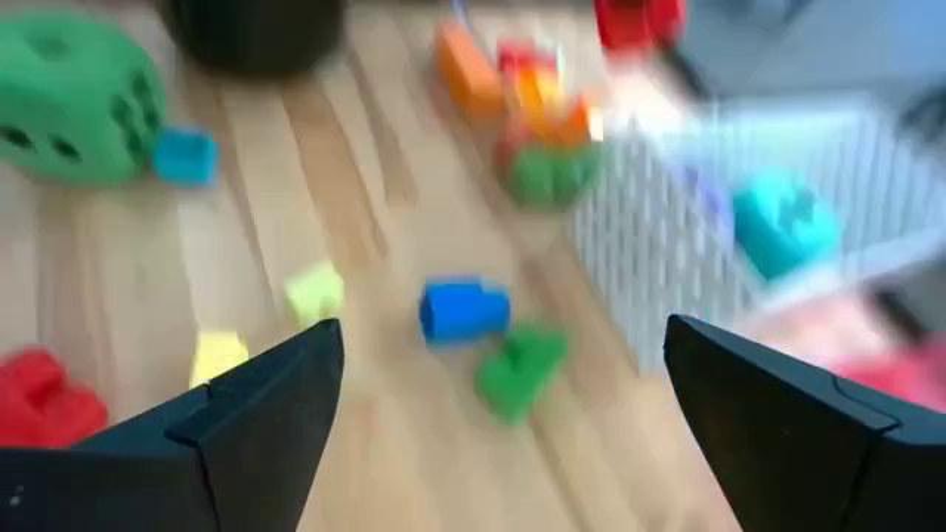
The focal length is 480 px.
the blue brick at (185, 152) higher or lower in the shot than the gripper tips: higher
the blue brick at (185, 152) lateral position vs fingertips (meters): left: 0.211
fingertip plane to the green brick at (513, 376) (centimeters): 16.0
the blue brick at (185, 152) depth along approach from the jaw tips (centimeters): 24.2
